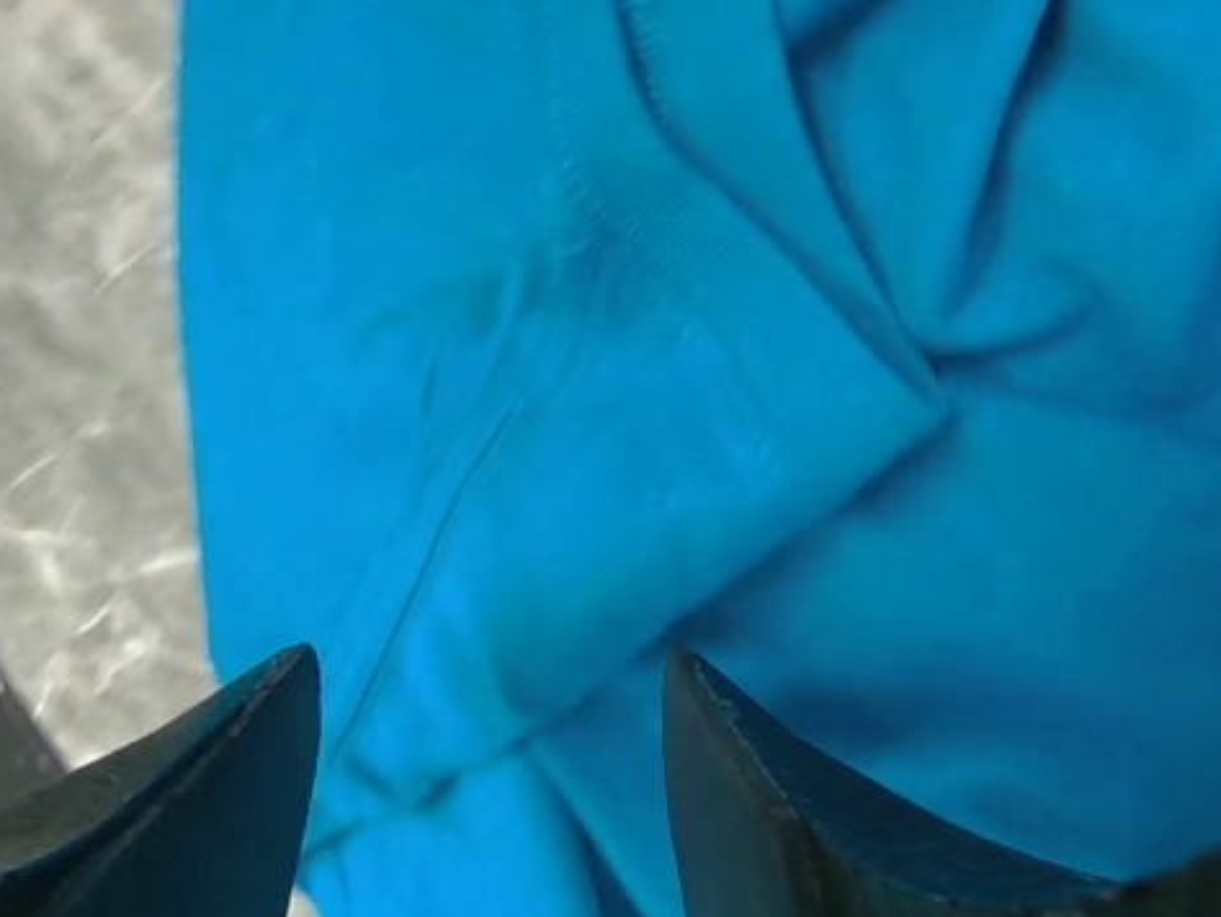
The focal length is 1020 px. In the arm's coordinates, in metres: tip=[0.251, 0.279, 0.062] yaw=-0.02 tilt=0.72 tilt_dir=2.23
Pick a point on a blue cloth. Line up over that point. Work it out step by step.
Blue cloth: pixel (825, 307)
Going straight down, the gripper lands at: (566, 612)
Offset right in the picture ≈ 0.038 m
Offset up in the picture ≈ 0.052 m
Picture right, in the arm's axes = (cos(yaw), sin(yaw)) = (cos(-0.02), sin(-0.02)) = (1.000, -0.020)
Picture up, in the arm's axes = (-sin(yaw), cos(yaw)) = (0.020, 1.000)
Move = offset right × picture right + offset up × picture up = 0.038 × (1.000, -0.020) + 0.052 × (0.020, 1.000) = (0.039, 0.051) m
Target = tip + move = (0.251, 0.279) + (0.039, 0.051) = (0.290, 0.330) m
Distance to move = √(0.039² + 0.051²) = 0.064 m
Already lined up (within 0.02 m)? 0.064 ≥ 0.02, so no
